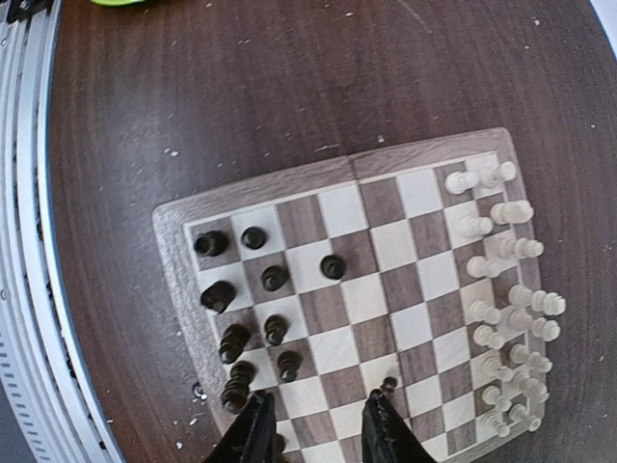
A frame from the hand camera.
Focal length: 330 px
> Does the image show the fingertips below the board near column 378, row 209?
yes
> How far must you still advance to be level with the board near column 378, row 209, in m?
0.144 m
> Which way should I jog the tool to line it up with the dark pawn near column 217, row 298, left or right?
left
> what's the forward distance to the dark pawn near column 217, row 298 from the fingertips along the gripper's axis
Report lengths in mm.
83 mm
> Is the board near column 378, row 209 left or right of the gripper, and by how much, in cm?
right by 4.2 cm
